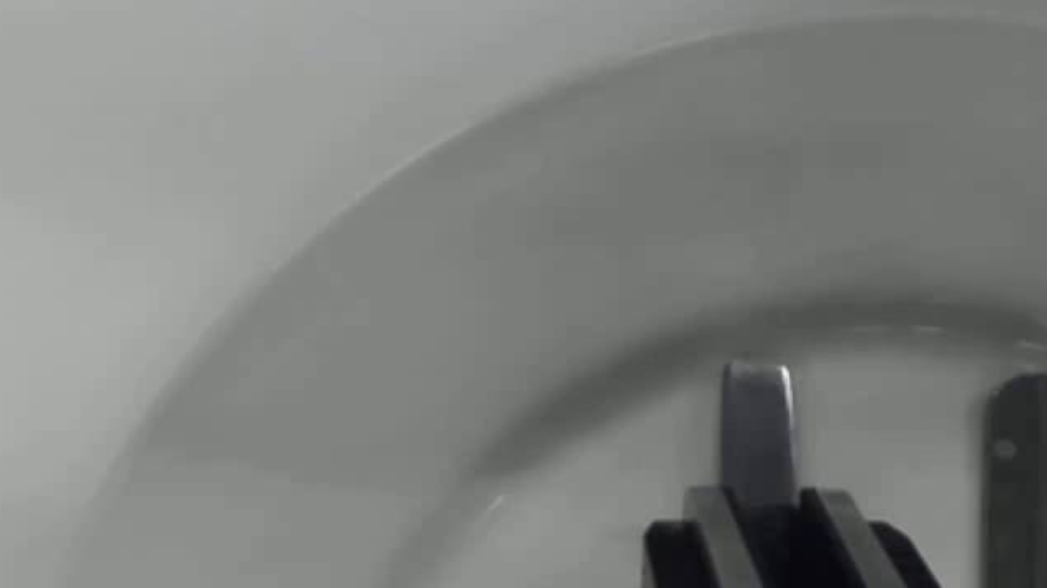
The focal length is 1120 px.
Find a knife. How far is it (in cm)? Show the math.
Location: (758, 426)
Opposite edges: (758, 365), (758, 509)
Size in pixels = 509 - 365 = 144 px
True size ~ 2.2 cm
Distance = focal length * true size / size in pixels = 1120 * 2.2 / 144 = 17.1 cm
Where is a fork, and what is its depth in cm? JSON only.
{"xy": [1039, 511], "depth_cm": 17.1}
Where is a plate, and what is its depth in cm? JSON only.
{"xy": [255, 463], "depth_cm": 16.2}
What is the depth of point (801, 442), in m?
0.18
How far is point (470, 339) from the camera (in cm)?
16.7
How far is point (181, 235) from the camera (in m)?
0.19
